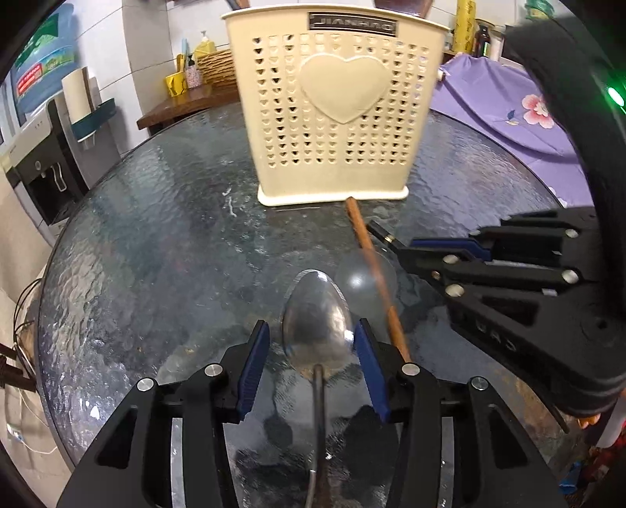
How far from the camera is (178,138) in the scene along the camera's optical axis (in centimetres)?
32.9

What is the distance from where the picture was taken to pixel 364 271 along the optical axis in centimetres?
13.7

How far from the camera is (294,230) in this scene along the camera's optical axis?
17.9 centimetres

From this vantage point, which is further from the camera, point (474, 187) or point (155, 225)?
point (474, 187)

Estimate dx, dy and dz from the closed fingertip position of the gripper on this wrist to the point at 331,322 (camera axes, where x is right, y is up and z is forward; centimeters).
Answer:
(1.0, 0.5, -1.4)

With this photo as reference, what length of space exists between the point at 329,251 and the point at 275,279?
4.2cm

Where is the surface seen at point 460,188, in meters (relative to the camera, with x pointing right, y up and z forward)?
(0.163, 0.082, 0.220)

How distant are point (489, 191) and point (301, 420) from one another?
0.980 ft

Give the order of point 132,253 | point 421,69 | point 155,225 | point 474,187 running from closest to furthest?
point 421,69, point 132,253, point 155,225, point 474,187

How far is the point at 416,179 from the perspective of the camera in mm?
224

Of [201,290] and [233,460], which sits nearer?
[233,460]

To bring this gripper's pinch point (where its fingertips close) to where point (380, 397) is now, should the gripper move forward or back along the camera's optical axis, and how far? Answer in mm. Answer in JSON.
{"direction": "back", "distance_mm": 61}

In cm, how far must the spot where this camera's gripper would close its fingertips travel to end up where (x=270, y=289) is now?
3.6

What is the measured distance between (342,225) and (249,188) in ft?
0.324

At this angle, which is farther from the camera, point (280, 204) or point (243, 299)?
point (280, 204)

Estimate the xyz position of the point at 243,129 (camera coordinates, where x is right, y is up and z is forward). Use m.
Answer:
(-0.107, 0.208, 0.321)

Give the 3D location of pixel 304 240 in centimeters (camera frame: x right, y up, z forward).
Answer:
(-0.6, 1.6, 17.2)

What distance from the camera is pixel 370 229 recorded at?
172 mm

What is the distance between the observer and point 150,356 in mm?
118

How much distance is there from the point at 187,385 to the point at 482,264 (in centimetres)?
12.4

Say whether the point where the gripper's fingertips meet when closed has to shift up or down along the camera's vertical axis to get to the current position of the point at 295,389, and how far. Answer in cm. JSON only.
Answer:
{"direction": "down", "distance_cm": 3.0}

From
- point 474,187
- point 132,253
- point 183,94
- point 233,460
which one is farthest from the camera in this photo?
point 183,94

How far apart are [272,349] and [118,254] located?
17.4 centimetres

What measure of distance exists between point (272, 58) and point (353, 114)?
0.212ft

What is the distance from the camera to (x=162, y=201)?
0.212 metres

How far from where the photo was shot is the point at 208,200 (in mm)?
207

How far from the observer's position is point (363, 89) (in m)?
0.120
